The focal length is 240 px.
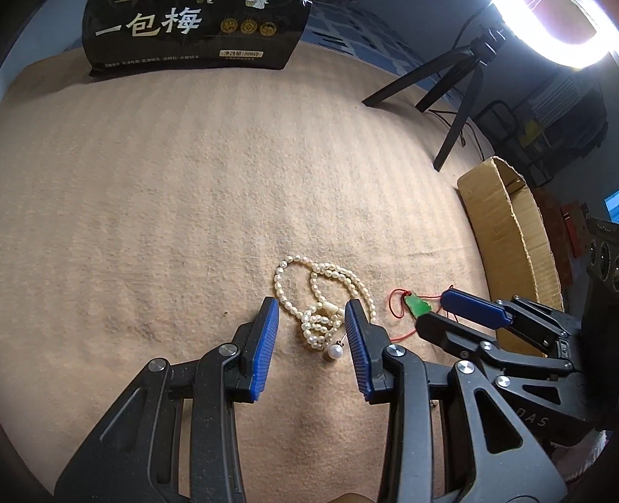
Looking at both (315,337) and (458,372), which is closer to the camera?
(458,372)

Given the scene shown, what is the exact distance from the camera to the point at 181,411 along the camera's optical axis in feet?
0.204

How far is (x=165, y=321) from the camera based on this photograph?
0.107 meters

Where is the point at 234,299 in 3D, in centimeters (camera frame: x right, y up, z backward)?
(-4.1, -2.7, -12.5)

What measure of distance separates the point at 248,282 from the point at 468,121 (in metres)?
0.599

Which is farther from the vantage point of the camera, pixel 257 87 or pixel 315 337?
pixel 257 87

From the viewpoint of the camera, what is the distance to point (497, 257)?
0.653 feet

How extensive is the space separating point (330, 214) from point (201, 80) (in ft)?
0.598

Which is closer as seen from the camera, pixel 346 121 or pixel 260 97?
pixel 260 97

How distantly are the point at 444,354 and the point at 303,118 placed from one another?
24.1 centimetres

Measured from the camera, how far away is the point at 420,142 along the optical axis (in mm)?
261

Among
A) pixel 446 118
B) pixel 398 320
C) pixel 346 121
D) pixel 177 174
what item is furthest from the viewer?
pixel 446 118

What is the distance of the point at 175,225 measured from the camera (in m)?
0.125

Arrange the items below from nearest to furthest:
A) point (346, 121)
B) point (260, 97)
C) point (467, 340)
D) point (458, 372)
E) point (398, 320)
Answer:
point (458, 372) → point (467, 340) → point (398, 320) → point (260, 97) → point (346, 121)

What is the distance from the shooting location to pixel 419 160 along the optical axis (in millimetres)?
242

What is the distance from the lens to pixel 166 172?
0.434ft

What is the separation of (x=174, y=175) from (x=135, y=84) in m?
0.136

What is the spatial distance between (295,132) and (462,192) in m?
0.210

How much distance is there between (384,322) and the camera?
0.506 feet

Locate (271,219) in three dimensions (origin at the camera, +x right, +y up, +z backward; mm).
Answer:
(-24, 21, -150)

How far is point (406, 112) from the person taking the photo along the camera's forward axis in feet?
0.923

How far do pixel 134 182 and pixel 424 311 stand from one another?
0.229 m

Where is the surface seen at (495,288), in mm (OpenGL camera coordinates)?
(205, -43, -204)
